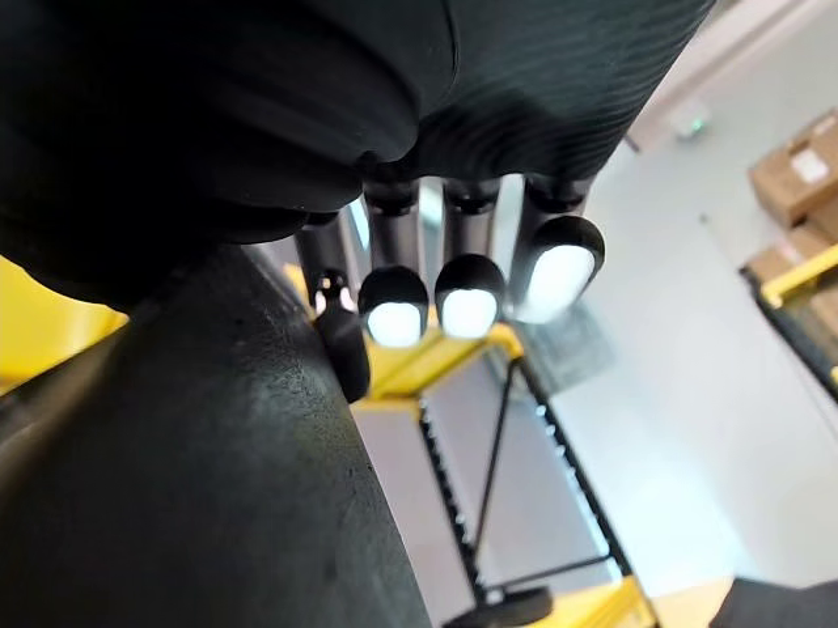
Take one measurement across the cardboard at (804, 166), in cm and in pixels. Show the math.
Physical size ≈ 24.3 cm
Edge pixels: (789, 143), (828, 201)
Size in the image = √((828 - 789)² + (201 - 143)²) = 70 px
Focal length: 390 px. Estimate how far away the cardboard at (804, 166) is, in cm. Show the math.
Distance = focal length × physical size / size in the image = 390 × 24.3 / 70 = 135.4 cm
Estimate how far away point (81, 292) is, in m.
0.069
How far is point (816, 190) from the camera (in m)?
1.312
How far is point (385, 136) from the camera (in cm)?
6.3
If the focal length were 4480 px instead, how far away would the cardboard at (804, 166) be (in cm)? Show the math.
Distance = focal length × physical size / size in the image = 4480 × 24.3 / 70 = 1555.2 cm
